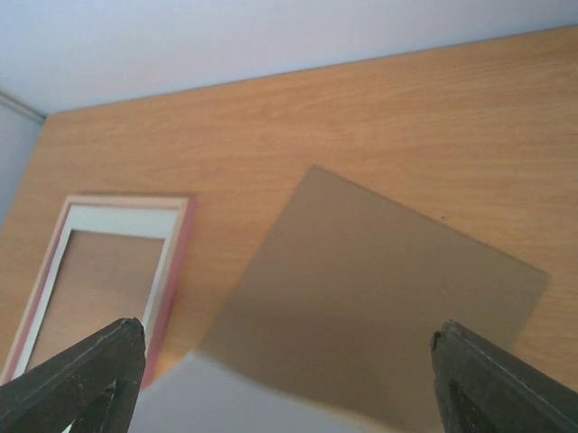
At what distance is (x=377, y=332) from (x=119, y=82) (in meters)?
0.656

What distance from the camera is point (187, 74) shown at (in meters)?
0.633

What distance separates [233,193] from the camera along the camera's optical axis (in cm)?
55.2

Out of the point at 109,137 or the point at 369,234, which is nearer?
the point at 369,234

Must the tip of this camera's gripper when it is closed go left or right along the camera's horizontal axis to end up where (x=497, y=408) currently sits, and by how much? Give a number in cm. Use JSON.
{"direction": "right", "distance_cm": 3.9}

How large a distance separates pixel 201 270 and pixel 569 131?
48.7 cm

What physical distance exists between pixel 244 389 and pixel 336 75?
0.458 meters

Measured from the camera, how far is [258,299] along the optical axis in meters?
0.473

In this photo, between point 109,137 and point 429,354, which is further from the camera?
point 109,137

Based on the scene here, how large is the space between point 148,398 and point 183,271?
0.605ft

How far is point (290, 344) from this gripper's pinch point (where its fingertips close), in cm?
36.1

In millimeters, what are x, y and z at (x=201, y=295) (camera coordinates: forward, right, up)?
(518, -123, -119)

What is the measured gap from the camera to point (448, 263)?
0.384 meters

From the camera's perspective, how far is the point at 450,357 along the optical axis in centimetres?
8.3

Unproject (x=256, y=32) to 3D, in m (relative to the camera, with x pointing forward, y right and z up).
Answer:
(0.505, -0.042, 0.259)

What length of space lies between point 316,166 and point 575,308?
0.324 m

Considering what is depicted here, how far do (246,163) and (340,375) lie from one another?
33.2cm

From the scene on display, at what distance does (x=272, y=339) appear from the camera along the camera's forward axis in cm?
44.6

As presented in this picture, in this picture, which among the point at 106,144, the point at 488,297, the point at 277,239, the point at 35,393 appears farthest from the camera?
the point at 106,144

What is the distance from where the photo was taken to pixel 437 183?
1.366 feet

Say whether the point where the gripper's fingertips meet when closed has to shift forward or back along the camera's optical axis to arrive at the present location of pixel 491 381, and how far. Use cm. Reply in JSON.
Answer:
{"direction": "back", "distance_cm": 2.8}

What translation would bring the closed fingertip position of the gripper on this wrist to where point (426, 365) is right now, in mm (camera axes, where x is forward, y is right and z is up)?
(266, 143, -122)

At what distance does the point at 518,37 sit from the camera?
428 mm

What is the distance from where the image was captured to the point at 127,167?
2.287 ft

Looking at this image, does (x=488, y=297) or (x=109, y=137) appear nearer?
(x=488, y=297)

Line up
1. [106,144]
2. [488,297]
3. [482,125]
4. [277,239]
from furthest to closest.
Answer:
[106,144]
[277,239]
[482,125]
[488,297]

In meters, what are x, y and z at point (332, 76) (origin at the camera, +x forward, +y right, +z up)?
(0.537, 0.070, 0.209)
